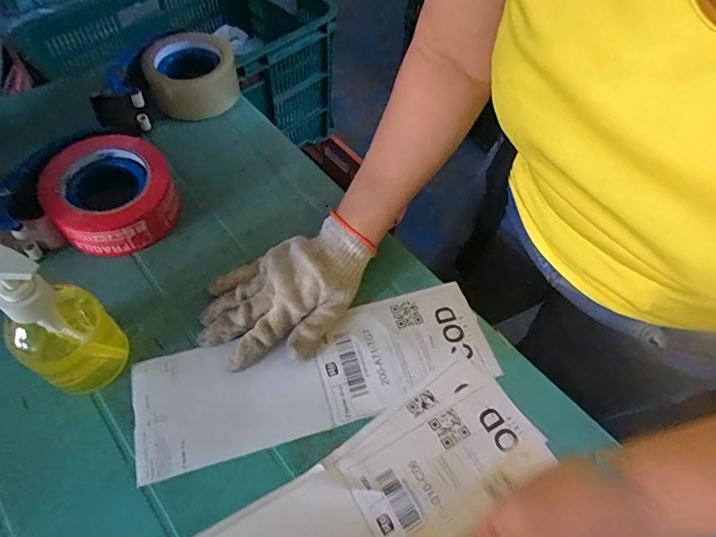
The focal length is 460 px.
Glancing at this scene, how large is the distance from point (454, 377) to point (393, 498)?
0.366 feet

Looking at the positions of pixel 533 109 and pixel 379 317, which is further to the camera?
pixel 379 317

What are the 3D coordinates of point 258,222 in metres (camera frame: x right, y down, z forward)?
(-0.106, -0.049, 0.495)

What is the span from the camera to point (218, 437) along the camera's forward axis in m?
0.370

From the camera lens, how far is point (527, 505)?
0.237 metres

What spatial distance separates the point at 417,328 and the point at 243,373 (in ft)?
0.524

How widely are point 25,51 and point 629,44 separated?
3.422 ft

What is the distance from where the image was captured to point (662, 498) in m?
0.231

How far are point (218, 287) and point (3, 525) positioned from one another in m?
0.227

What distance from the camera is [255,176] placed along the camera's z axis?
525 mm

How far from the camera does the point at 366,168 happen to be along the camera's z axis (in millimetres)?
419

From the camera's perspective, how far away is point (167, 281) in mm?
443

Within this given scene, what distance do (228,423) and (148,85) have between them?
37.5 cm

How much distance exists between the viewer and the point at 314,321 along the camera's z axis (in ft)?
1.323

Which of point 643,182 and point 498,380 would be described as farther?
point 498,380

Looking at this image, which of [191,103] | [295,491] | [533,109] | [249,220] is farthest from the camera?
[191,103]

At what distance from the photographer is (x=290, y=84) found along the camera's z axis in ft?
3.030

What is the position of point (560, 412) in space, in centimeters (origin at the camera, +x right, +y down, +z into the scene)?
(16.7, 11.9, 38.5)

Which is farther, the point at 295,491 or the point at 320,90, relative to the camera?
the point at 320,90

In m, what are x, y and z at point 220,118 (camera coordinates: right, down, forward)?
(-0.168, -0.183, 0.567)

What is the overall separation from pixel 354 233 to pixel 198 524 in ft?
0.839

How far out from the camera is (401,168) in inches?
15.80

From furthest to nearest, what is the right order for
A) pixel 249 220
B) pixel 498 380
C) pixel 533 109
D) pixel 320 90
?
pixel 320 90 > pixel 249 220 > pixel 498 380 > pixel 533 109
